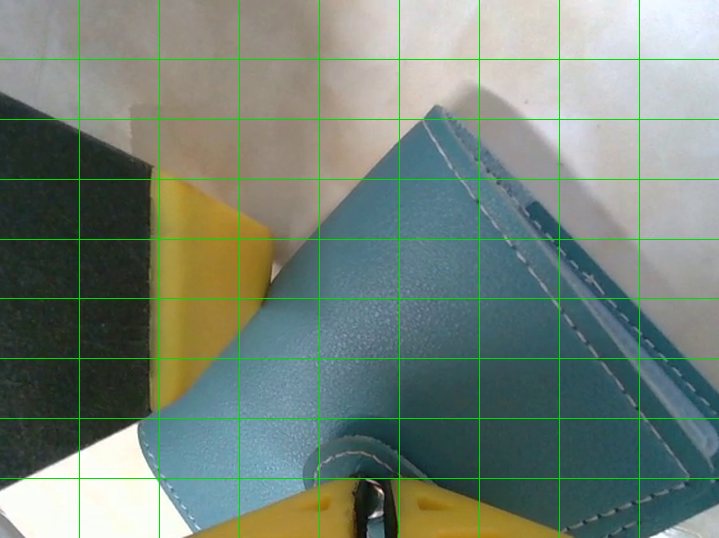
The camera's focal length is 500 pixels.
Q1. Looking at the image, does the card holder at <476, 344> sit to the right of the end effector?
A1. yes

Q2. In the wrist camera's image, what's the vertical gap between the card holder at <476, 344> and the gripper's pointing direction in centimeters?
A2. Go 3.2 centimeters up.

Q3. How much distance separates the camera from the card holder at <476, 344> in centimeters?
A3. Approximately 8.2 centimeters.

